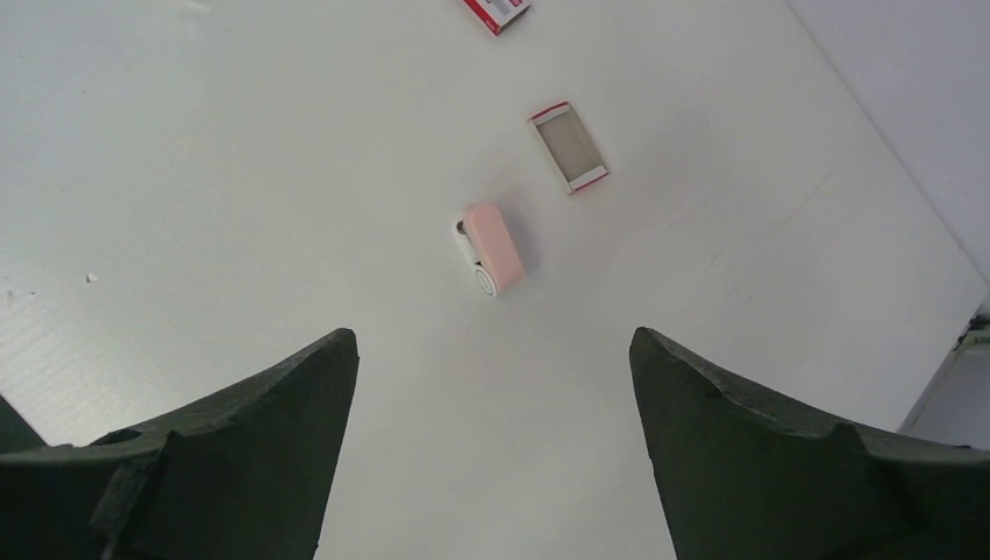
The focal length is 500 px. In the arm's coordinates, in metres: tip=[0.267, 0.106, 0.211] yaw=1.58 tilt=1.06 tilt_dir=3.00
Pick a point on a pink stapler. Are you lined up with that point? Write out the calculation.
Pink stapler: pixel (482, 236)
Spot straight below the gripper: (415, 347)
Error right in the picture ≈ 0.040 m
Error up in the picture ≈ 0.073 m
Picture right, in the arm's axes = (cos(yaw), sin(yaw)) = (cos(1.58), sin(1.58)) = (-0.009, 1.000)
Picture up, in the arm's axes = (-sin(yaw), cos(yaw)) = (-1.000, -0.009)
Move = error right · picture right + error up · picture up = 0.040 · (-0.009, 1.000) + 0.073 · (-1.000, -0.009) = (-0.073, 0.039) m
Goal = tip + move = (0.267, 0.106) + (-0.073, 0.039) = (0.194, 0.145) m
Distance to move = √((-0.073)² + 0.039²) = 0.083 m
Lined up (within 0.02 m)? 0.083 ≥ 0.02, so no
